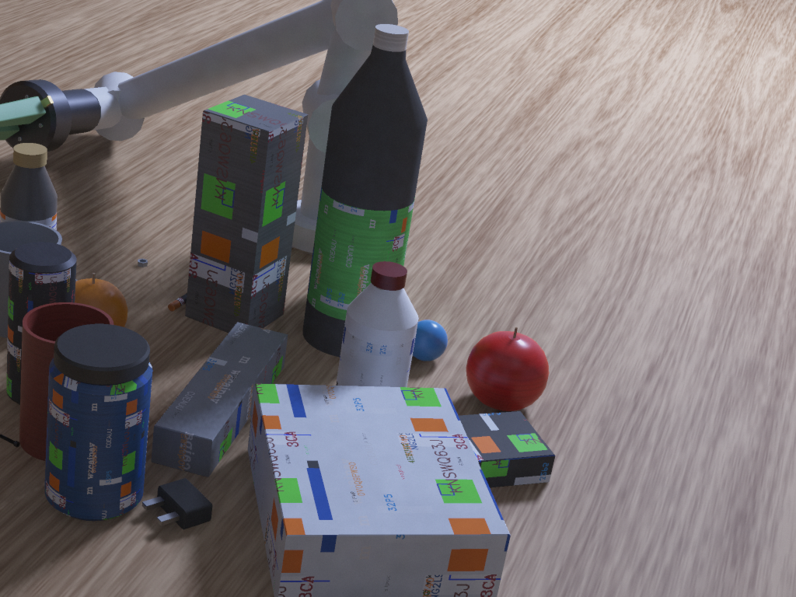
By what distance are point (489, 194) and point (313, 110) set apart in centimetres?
37.9

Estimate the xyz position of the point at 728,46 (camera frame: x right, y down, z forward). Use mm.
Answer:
(637, -486, 2621)

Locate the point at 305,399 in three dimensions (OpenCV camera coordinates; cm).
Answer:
(-7.5, 8.1, 109.7)

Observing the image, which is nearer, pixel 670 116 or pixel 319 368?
pixel 319 368

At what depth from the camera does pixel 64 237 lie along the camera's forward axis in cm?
144.6

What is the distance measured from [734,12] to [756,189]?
3.648ft

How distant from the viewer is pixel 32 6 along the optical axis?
85.91 inches

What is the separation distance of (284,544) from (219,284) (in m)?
0.412

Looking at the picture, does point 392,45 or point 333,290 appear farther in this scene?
point 333,290

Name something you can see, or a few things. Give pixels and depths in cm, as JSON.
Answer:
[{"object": "box", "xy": [218, 400], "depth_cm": 113.1}]

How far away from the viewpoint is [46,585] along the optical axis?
949 millimetres

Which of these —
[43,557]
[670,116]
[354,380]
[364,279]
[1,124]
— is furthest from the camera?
[670,116]

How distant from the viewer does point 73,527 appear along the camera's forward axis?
101.1cm

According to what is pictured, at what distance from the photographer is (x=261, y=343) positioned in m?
1.229

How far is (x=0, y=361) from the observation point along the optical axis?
120.4cm

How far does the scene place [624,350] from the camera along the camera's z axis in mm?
1401

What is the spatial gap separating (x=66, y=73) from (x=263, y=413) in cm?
100.9

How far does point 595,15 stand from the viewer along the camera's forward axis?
8.819 feet
